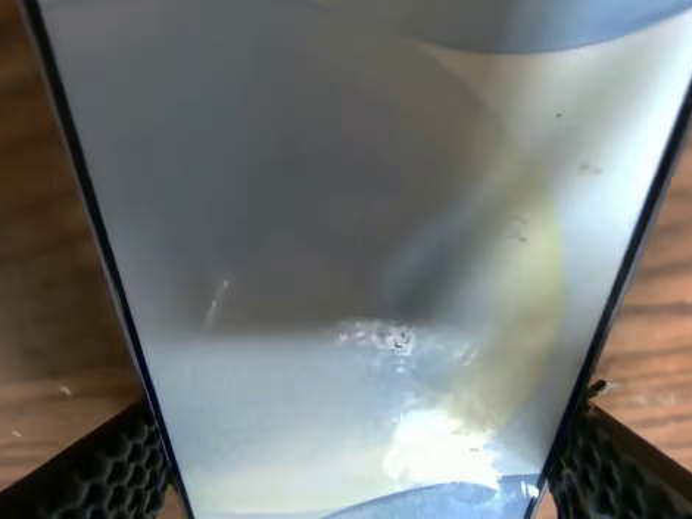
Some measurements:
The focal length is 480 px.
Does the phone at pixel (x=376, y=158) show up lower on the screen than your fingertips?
No.
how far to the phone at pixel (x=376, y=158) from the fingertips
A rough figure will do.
The gap is 6 centimeters.
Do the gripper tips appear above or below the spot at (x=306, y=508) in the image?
The gripper tips appear above the spot at (x=306, y=508) in the image.
